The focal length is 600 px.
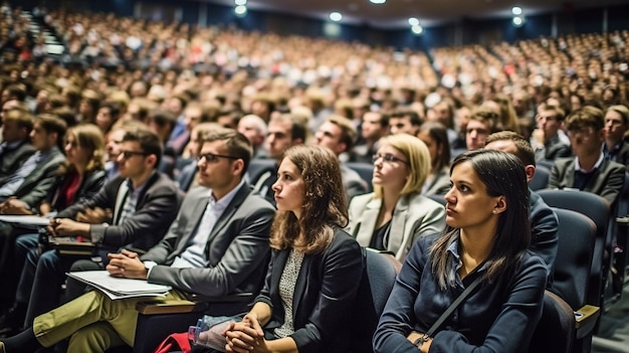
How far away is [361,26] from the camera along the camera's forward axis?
20.1ft

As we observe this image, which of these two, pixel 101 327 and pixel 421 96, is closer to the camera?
pixel 101 327

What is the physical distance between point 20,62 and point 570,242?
6493 mm

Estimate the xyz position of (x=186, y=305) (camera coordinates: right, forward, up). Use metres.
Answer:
(-0.47, 2.20, -0.47)

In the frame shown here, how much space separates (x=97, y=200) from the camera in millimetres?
3502

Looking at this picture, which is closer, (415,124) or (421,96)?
(415,124)

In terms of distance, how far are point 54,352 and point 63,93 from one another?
4330 mm

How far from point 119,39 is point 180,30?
9.06 ft

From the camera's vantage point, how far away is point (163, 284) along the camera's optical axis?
234cm

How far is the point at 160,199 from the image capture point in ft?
10.3

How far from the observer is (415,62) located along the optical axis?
25.3 ft

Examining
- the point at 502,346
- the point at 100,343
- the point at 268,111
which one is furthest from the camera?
the point at 268,111

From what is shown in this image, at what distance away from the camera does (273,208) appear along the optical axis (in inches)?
101

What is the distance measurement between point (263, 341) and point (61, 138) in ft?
9.97

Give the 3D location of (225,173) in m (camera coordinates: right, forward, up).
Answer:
(-0.40, 2.72, 0.01)

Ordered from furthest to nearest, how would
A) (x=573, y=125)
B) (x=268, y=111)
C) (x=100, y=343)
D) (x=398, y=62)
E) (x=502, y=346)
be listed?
(x=398, y=62)
(x=268, y=111)
(x=573, y=125)
(x=100, y=343)
(x=502, y=346)

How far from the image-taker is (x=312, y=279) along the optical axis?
2.02 m

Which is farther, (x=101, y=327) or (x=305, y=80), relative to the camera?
(x=305, y=80)

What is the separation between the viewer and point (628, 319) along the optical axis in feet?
9.40

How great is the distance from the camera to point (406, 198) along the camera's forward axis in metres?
2.71

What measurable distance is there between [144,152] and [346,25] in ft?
13.4

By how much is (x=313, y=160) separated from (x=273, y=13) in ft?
24.7

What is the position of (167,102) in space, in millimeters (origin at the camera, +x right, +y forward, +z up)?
(-1639, 6656, 828)
